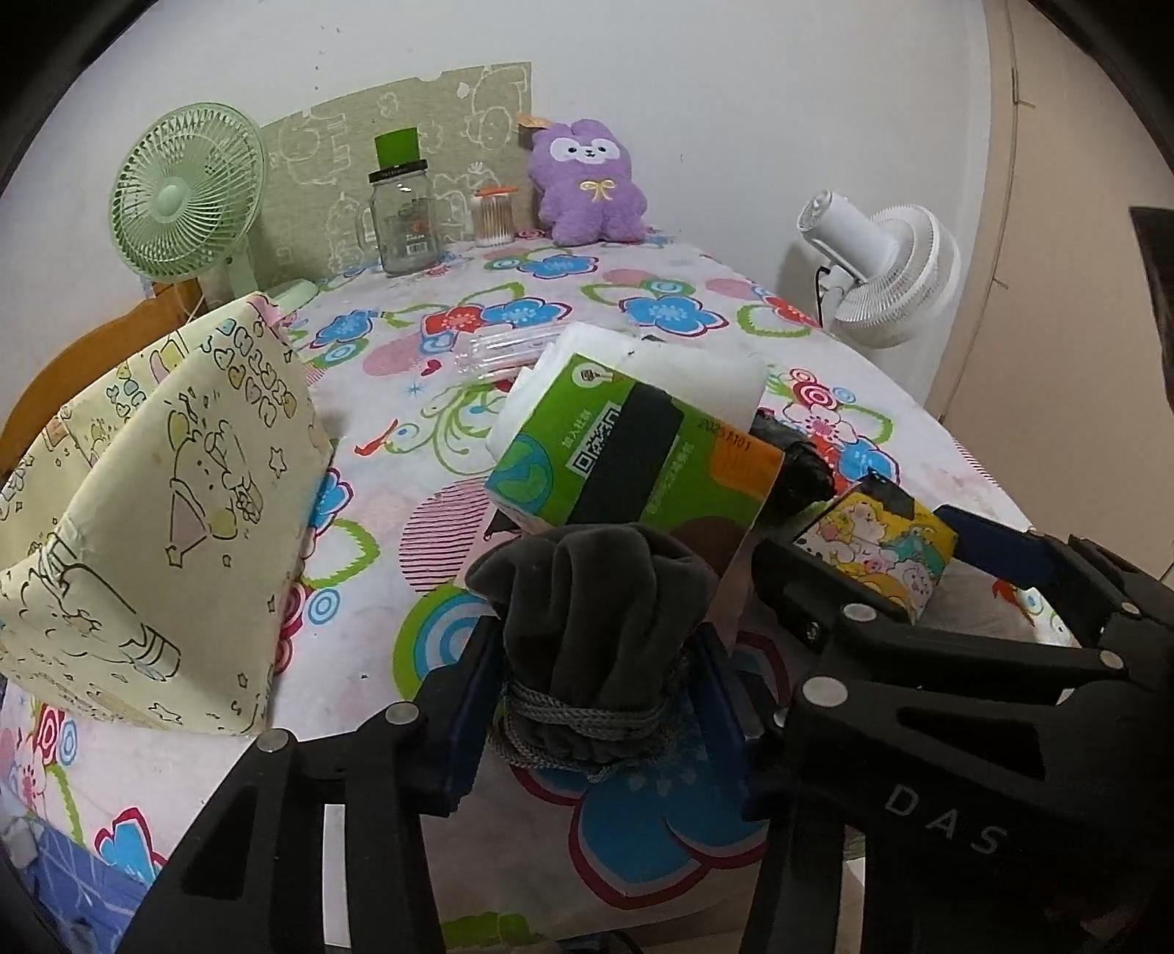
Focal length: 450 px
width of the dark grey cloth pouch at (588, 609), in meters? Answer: 0.047 meters
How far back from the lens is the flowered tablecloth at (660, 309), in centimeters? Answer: 32.1 centimeters
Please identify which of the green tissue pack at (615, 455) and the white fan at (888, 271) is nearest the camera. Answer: the green tissue pack
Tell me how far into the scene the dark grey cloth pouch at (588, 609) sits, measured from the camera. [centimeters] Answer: 9.2 centimeters
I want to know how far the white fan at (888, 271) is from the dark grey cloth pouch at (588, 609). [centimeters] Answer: 74.9 centimeters
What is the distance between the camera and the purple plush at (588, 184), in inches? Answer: 17.5 inches
